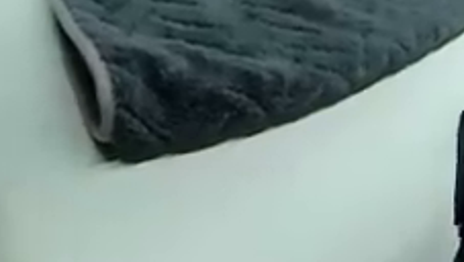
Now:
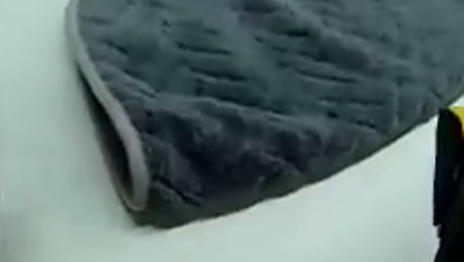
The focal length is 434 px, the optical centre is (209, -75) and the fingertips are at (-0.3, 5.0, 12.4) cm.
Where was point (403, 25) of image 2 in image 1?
out of view
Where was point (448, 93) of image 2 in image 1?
[416, 47]
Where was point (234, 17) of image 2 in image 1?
out of view
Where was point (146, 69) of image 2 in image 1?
[118, 16]
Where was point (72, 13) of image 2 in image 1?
out of view
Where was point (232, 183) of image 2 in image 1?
[196, 115]
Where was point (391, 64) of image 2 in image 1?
[357, 18]
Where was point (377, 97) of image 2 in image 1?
[340, 45]
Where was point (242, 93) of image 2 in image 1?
[208, 37]
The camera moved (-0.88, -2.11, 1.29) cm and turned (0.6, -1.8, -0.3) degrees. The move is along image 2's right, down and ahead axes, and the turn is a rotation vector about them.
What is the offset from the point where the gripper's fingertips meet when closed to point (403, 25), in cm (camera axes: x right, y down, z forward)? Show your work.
In image 1: out of view, so can't triangulate
Depth by eye ≈ 25.4 cm
Right of the camera ≈ 12.5 cm
Down from the camera ≈ 6.4 cm
From the fingertips = (right, down, depth) - fingertips = (12.5, 6.4, 25.4) - (-0.3, 5.0, 12.4) = (12.8, 1.4, 13.0) cm
Is that point where the fingertips would close? no
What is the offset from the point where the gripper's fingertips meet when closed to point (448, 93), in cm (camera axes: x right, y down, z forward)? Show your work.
In image 1: (416, 47)
Lens distortion: too large to triangulate
Depth by eye ≈ 20.0 cm
Right of the camera ≈ 13.2 cm
Down from the camera ≈ 9.2 cm
From the fingertips = (right, down, depth) - fingertips = (13.2, 9.2, 20.0) - (-0.3, 5.0, 12.4) = (13.5, 4.2, 7.6) cm
Is that point where the fingertips would close? no
